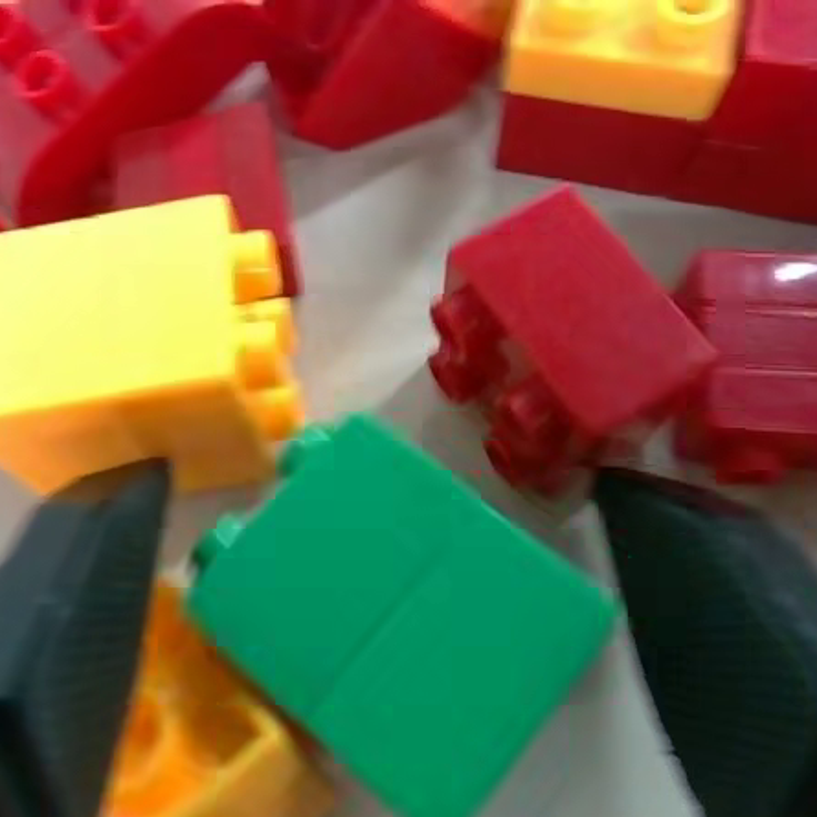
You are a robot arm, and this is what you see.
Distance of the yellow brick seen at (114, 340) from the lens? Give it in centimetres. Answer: 9.1
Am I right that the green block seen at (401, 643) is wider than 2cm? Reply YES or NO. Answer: YES.
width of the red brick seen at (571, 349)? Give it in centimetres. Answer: 3.3
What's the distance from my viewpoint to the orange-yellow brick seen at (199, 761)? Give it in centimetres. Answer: 8.4
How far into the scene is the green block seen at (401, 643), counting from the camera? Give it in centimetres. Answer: 8.1
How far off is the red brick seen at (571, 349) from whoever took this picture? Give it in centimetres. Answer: 9.1
